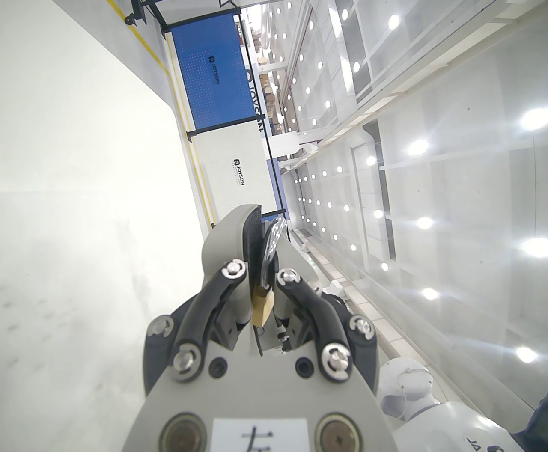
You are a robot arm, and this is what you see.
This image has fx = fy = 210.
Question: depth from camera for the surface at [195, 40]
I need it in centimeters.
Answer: 264.5 cm

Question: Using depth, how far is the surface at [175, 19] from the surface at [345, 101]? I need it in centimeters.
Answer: 631.5 cm

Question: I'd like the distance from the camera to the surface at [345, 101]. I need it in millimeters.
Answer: 7110 mm

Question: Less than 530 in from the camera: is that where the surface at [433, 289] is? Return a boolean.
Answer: True

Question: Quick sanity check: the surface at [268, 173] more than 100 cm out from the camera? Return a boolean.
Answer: True

